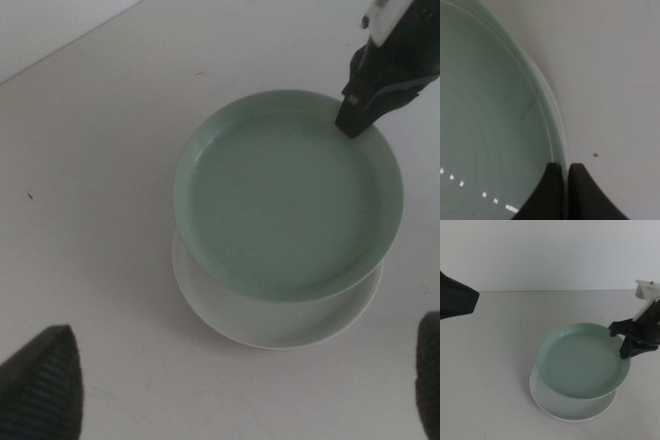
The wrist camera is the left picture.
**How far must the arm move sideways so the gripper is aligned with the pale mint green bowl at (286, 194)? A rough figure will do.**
Right 40 millimeters.

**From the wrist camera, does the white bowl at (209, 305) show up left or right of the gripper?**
Left.

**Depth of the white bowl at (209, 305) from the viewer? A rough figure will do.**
486 millimeters.

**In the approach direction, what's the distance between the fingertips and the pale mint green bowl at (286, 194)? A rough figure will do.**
334 millimeters.

